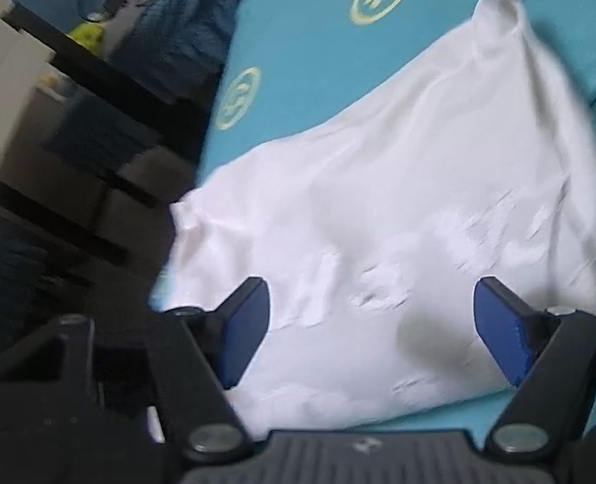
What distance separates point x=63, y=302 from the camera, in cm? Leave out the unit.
188.6

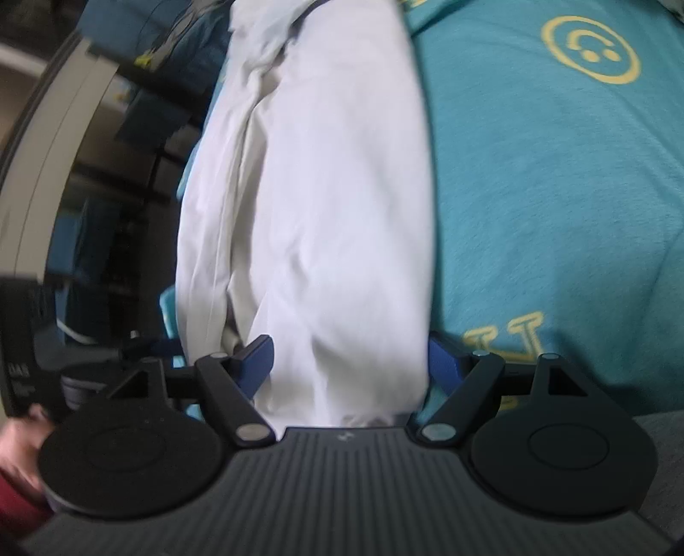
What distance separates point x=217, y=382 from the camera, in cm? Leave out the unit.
7.6

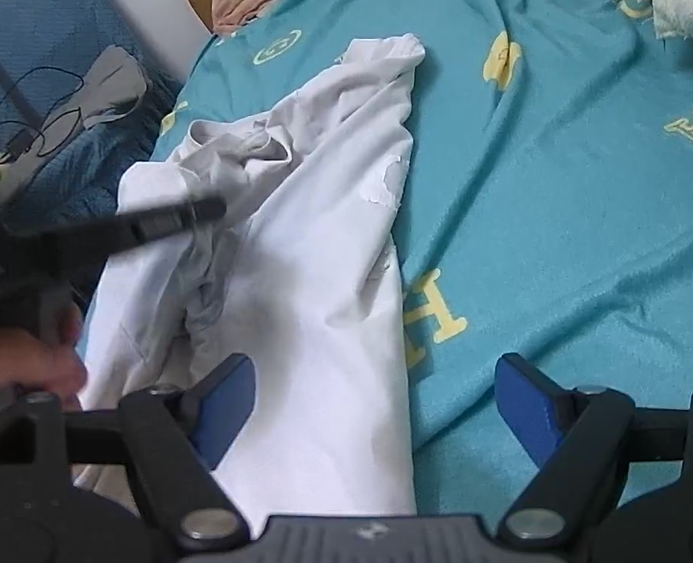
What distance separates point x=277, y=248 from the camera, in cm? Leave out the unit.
32.8

